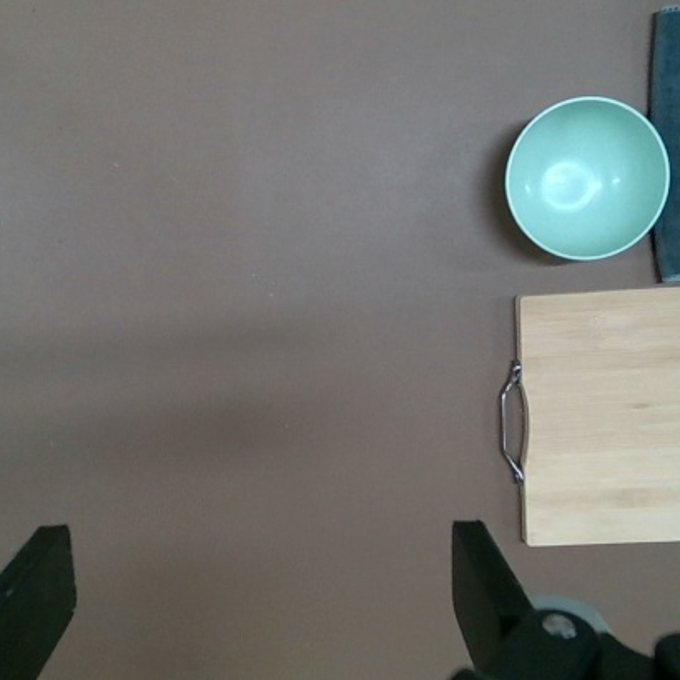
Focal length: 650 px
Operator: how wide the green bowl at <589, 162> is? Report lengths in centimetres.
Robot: approximately 13.0cm
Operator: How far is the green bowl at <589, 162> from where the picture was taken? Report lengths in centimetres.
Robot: approximately 56.2cm
